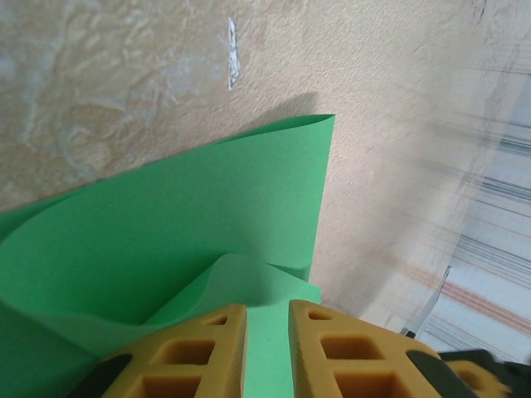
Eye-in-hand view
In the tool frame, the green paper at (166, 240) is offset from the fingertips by 2 cm to the left, 3 cm up and 1 cm back.
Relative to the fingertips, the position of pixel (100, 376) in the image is lower.
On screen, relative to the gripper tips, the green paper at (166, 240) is higher.
